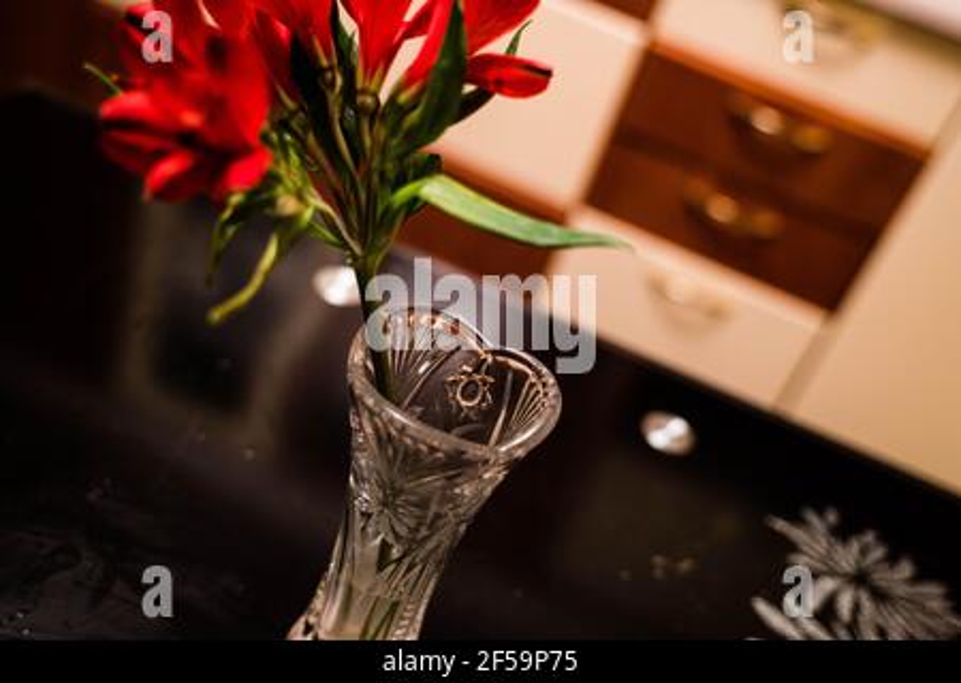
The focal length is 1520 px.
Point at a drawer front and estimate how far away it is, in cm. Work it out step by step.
Pixel: (769, 139)
Edge pixels: (635, 88), (906, 193)
Size in pixels = sqrt((906 - 635)**2 + (193 - 88)**2) = 291 px
Real size ~ 33.9 cm
Distance = focal length * real size / size in pixels = 1520 * 33.9 / 291 = 177.1 cm
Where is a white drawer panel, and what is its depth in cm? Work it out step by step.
Pixel: (692, 312)
Edge pixels: (558, 252), (795, 363)
Size in pixels = sqrt((795 - 558)**2 + (363 - 252)**2) = 262 px
Real size ~ 33.0 cm
Distance = focal length * real size / size in pixels = 1520 * 33.0 / 262 = 191.5 cm
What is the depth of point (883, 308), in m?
1.806
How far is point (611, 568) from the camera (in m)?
1.074
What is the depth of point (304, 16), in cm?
82.1
